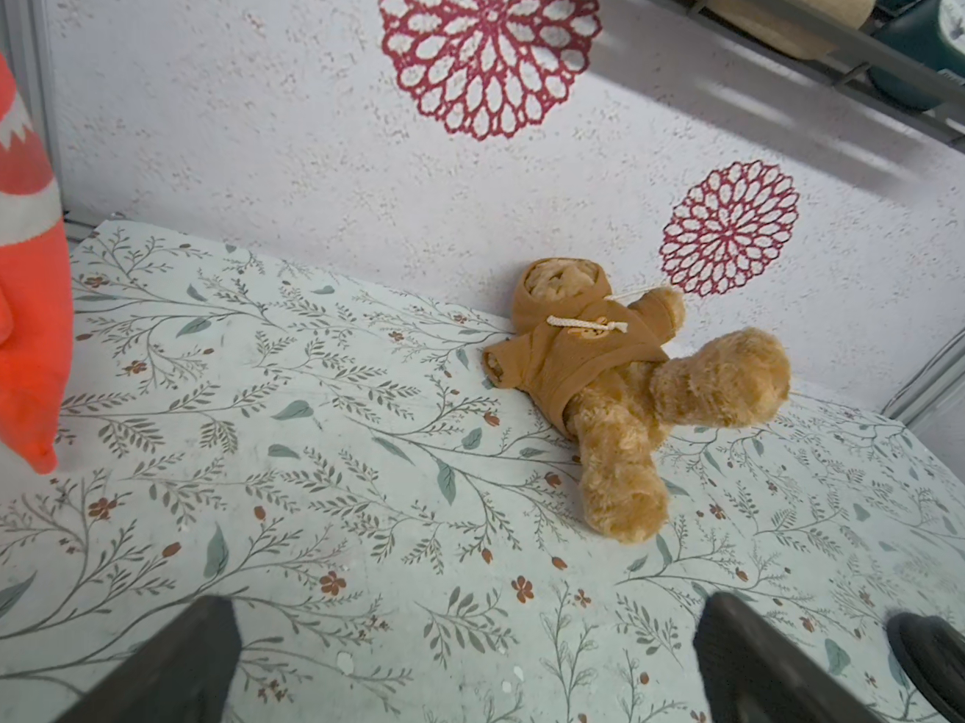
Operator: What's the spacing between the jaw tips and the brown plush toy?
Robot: About 362 mm.
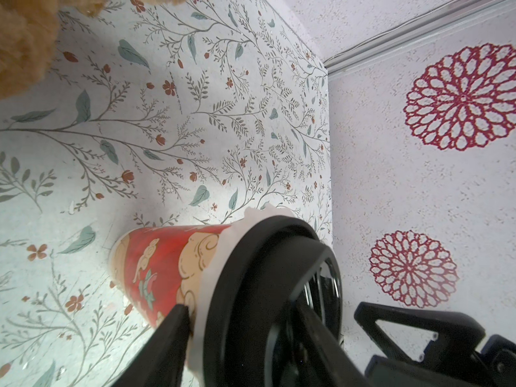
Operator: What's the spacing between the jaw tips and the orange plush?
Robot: About 176 mm.
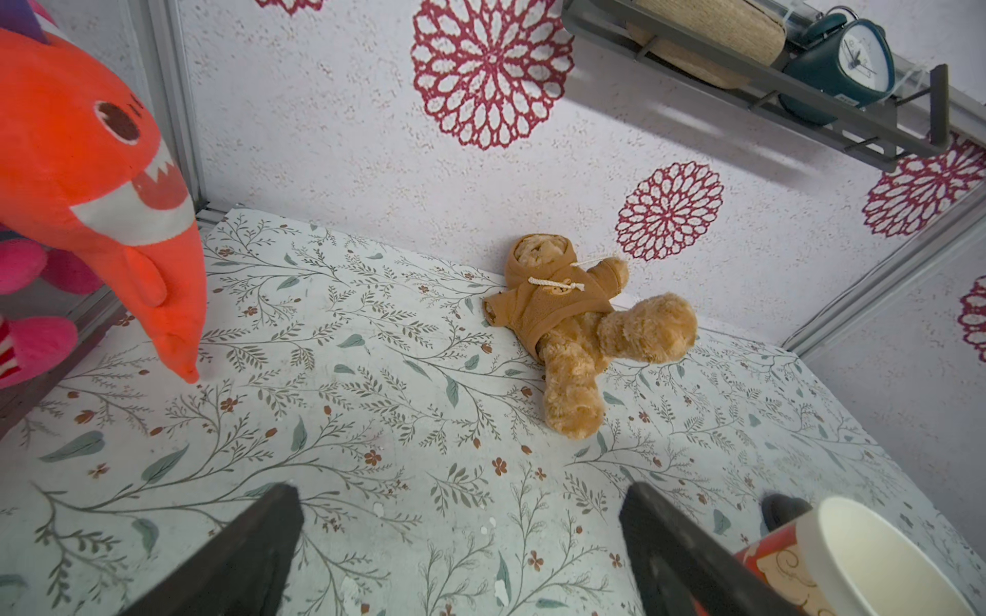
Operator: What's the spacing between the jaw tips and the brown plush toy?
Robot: About 369 mm.
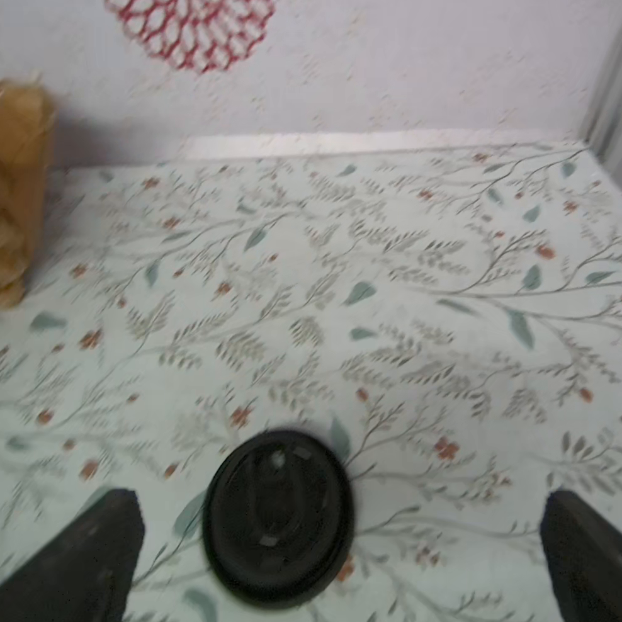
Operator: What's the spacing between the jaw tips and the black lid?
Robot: About 171 mm.
